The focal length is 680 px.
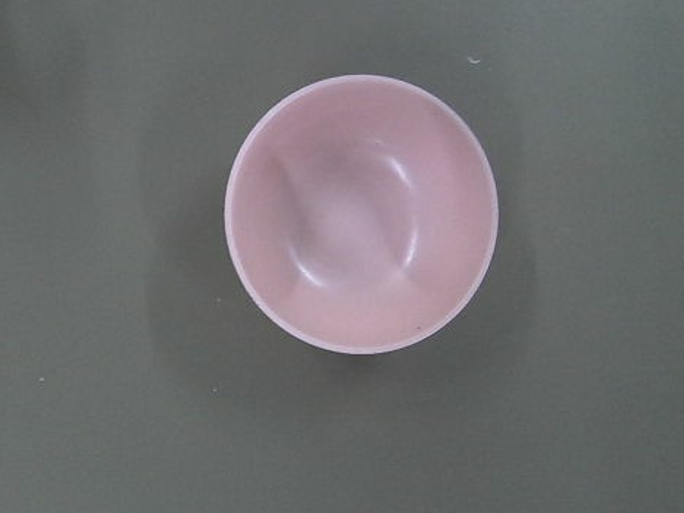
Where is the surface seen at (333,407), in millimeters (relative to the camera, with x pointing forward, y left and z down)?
(379, 5, 83)

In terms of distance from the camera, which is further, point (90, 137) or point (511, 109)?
point (511, 109)

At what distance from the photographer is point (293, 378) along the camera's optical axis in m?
0.377

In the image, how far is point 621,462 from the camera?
0.404 m

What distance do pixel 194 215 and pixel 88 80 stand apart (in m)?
0.094

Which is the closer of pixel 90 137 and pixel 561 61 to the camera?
pixel 90 137

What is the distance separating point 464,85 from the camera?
402 mm

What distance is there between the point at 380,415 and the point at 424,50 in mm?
210

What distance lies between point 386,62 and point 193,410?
0.224 m

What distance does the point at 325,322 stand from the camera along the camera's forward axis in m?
0.351

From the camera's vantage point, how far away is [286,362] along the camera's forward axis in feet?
1.236

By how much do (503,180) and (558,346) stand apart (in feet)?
0.330

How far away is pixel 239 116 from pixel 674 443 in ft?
1.029

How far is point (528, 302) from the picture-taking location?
40.1 cm

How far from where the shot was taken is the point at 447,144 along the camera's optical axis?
35.2cm

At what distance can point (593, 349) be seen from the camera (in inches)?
15.96

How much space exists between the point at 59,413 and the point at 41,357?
1.22 inches

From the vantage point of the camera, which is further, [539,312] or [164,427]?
[539,312]

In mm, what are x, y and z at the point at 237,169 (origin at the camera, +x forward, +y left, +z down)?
(323, 50, -41)

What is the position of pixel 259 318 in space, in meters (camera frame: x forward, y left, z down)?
(0.376, 0.045, 0.034)

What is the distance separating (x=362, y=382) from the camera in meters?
0.383
